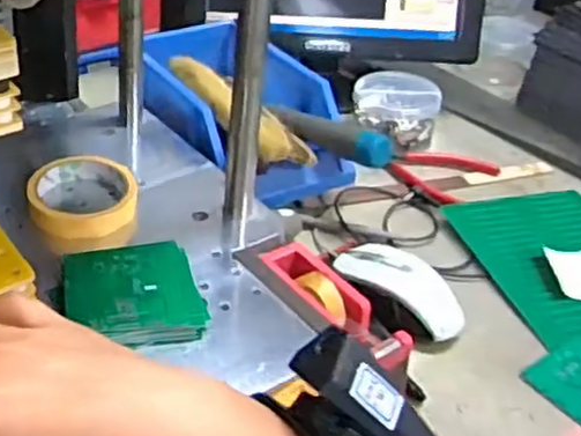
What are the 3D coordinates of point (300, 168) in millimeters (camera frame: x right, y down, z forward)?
(6, -50, 760)

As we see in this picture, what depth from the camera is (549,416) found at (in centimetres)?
65.6

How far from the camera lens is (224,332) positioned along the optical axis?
0.558m

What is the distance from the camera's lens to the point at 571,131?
3.312 ft

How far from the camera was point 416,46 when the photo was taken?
0.953 metres

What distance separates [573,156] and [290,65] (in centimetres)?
39.0

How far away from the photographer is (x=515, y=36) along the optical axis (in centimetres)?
107.8

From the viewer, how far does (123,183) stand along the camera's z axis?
66.3 centimetres

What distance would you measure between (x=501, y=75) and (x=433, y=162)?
0.301m

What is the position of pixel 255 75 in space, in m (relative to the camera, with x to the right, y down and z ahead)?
(-0.029, -0.110, 0.594)

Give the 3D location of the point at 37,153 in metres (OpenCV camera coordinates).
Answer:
(-0.267, -0.067, 0.780)

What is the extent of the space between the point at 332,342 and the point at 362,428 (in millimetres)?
36

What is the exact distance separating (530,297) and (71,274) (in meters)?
0.413

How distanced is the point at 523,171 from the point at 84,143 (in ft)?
1.599

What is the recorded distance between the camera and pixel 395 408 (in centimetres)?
36.5

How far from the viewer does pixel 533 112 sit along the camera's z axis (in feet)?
3.473

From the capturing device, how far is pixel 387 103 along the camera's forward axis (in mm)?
951
